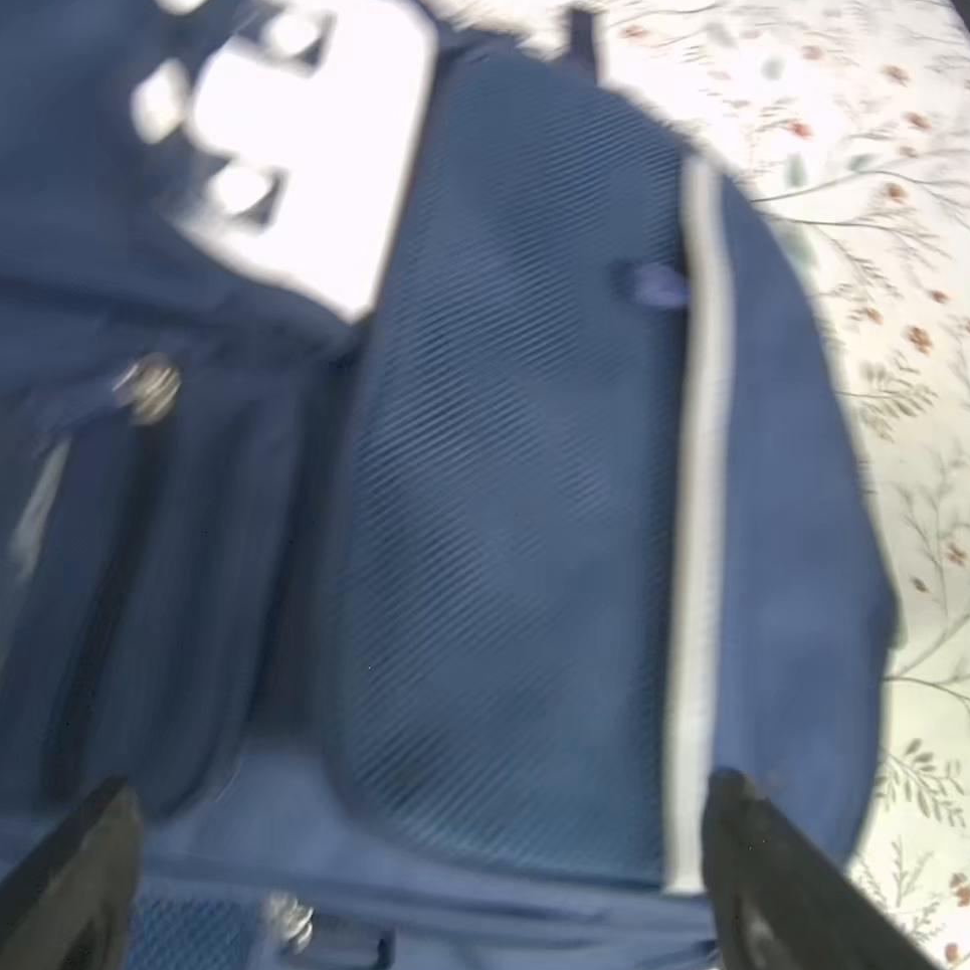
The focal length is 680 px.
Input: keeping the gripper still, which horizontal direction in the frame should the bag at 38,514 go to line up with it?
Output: Right.
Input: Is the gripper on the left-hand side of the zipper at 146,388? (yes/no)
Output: No.
